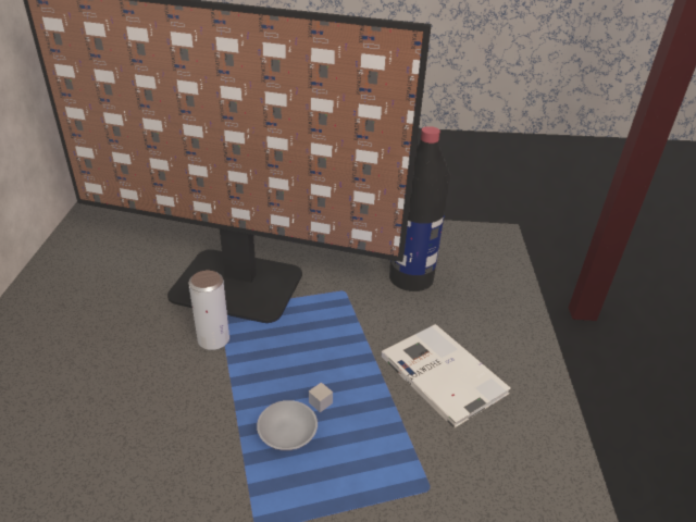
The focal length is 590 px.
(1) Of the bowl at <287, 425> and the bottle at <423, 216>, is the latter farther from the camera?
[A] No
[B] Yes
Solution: [B] Yes
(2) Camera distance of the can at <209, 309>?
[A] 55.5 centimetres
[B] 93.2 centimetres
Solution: [B] 93.2 centimetres
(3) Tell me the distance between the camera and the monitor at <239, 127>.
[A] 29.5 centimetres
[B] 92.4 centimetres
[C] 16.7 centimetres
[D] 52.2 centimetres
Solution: [B] 92.4 centimetres
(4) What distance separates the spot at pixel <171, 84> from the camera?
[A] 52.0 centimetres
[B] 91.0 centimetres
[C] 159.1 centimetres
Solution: [B] 91.0 centimetres
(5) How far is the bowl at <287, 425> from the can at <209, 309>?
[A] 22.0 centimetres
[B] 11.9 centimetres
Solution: [A] 22.0 centimetres
